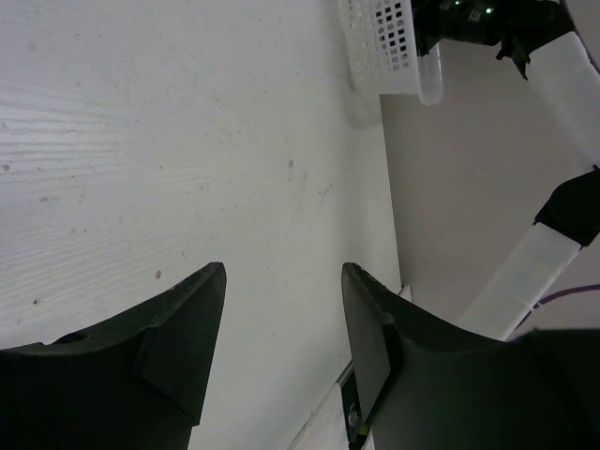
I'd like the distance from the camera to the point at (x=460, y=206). 27.9 in.
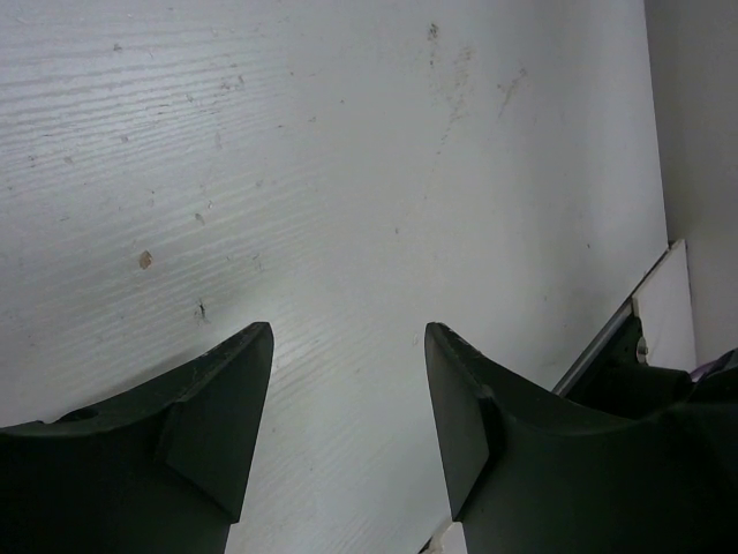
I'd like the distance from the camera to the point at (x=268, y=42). 7.2 in.
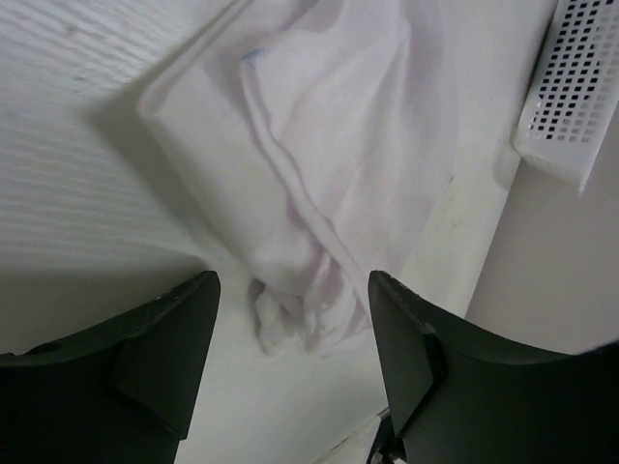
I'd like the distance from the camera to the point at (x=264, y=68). 5.4 in.
